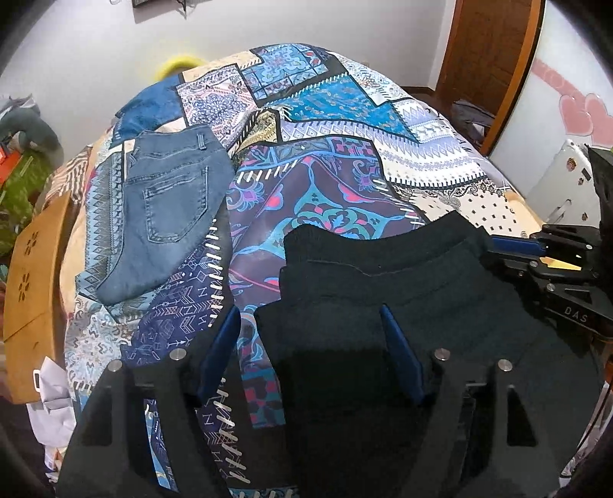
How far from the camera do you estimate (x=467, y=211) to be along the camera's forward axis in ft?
0.95

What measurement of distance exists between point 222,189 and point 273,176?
9.7 cm

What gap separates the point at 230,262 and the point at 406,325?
151mm

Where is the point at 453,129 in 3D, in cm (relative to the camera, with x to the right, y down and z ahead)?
(33.5, -27.1, 41.4)

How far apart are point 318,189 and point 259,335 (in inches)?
6.11

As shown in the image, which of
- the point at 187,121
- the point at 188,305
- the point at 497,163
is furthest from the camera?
the point at 497,163

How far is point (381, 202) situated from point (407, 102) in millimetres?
331

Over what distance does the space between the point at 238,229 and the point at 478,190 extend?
361 millimetres

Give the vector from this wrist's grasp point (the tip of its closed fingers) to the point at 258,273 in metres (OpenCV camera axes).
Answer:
(-0.037, -0.015, 0.046)

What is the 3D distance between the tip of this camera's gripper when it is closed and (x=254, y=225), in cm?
10.4

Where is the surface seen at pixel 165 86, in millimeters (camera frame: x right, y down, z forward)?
(-371, -421, 426)

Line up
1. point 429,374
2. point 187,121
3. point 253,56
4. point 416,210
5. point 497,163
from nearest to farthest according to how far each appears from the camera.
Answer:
point 429,374
point 416,210
point 187,121
point 253,56
point 497,163

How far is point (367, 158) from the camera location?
0.28 meters

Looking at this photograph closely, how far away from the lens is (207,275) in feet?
0.64

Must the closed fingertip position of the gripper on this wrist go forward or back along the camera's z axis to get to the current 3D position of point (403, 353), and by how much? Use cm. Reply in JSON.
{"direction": "back", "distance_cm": 5.4}

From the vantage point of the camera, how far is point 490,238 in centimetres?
16.0

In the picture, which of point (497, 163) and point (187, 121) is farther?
point (497, 163)

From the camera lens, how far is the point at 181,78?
1.473 ft

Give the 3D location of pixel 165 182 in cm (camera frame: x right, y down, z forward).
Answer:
(-23.3, -10.6, 32.6)

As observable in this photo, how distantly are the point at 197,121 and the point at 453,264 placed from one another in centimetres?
53.0

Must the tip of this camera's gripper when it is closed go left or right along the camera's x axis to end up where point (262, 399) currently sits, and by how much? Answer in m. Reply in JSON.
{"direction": "left", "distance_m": 0.025}

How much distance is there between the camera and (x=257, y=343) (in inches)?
5.36

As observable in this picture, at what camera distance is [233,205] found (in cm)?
22.4

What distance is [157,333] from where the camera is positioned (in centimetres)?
18.2

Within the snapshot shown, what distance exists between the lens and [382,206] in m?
0.23

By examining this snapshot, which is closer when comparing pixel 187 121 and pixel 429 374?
pixel 429 374

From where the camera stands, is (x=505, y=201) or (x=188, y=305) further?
(x=505, y=201)
